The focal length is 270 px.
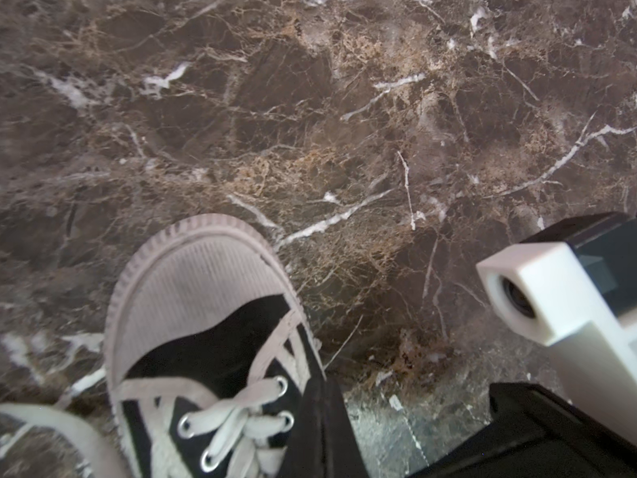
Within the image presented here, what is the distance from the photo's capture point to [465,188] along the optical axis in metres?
0.215

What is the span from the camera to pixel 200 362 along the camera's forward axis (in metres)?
0.120

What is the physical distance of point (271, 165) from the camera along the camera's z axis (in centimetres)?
17.4

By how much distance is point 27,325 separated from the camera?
134mm

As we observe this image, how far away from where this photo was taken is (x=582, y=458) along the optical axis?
0.099 metres

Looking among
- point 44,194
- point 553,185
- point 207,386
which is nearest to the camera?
point 207,386

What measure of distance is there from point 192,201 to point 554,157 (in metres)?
0.307

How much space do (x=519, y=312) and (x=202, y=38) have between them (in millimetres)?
220

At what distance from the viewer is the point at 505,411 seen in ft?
0.424

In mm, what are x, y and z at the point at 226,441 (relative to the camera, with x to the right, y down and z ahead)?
(-38, 78, 112)

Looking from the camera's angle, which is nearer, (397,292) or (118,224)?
(118,224)

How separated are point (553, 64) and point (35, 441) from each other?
1.490 feet

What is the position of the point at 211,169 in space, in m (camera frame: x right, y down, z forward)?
(-0.064, -0.039, 0.164)

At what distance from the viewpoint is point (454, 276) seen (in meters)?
0.206

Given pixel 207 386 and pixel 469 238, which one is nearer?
pixel 207 386

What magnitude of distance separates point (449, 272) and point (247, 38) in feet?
0.679

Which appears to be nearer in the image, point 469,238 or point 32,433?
point 32,433

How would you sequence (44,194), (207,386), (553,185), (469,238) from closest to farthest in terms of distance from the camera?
(207,386) < (44,194) < (469,238) < (553,185)

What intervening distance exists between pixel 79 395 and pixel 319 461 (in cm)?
14.6

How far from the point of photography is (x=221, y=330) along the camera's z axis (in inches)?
4.84

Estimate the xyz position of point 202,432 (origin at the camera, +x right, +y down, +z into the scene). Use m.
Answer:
(-0.048, 0.075, 0.113)

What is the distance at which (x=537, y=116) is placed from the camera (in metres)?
0.244

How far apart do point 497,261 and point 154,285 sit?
147 mm
